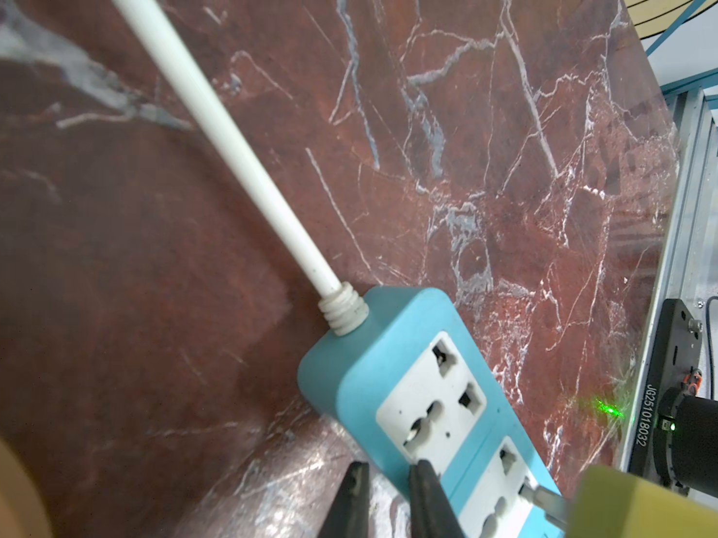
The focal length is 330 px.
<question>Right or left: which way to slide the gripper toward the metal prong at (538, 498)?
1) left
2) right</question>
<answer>2)</answer>
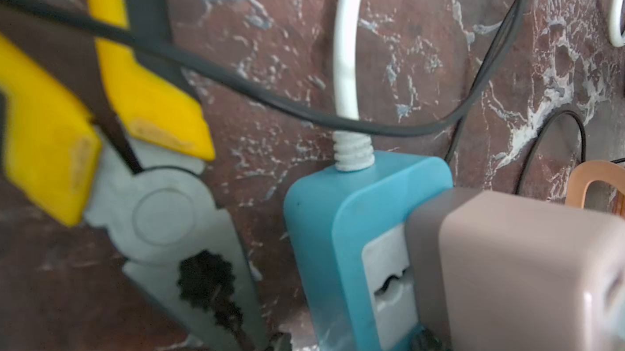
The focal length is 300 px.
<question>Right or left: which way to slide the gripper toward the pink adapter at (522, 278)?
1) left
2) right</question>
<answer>2)</answer>
